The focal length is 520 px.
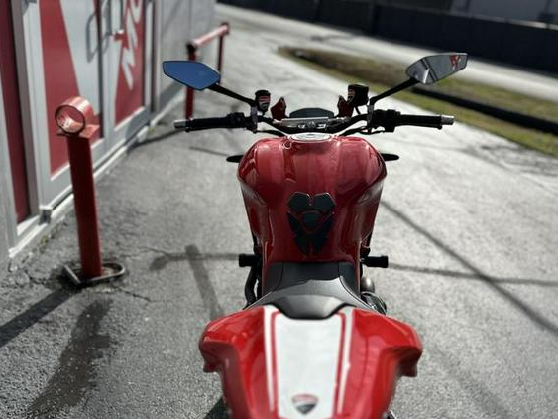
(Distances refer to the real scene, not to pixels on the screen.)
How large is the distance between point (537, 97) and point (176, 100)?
10056 mm

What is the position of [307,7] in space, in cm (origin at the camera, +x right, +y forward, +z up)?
(175, 3158, 1227)

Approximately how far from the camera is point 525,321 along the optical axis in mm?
3869

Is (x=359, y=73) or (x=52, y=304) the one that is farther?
(x=359, y=73)

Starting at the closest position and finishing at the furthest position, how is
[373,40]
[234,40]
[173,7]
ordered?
1. [173,7]
2. [234,40]
3. [373,40]

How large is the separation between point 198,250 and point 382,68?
12.8 m

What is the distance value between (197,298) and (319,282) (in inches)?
75.2

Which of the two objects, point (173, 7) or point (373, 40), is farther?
point (373, 40)

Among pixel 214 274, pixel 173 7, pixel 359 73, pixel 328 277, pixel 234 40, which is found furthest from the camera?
pixel 234 40

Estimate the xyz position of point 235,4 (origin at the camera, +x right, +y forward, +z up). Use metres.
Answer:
(-3.08, 36.90, 14.50)

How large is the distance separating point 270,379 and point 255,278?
1427 millimetres

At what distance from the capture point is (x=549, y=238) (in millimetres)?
5334

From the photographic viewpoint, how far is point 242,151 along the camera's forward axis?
699 cm

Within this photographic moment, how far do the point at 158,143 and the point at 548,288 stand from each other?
16.1ft

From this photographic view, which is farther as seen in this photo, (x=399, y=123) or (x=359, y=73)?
(x=359, y=73)

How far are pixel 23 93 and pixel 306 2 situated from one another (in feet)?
100

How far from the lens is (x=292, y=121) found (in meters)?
2.50

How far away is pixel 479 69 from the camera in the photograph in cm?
1774

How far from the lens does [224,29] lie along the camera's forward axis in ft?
31.2

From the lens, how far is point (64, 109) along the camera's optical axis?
316 centimetres

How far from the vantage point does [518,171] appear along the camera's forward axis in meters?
7.47

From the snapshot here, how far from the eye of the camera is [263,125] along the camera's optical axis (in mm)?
8423

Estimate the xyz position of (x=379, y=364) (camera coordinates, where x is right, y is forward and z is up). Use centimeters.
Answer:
(29, 151, -45)
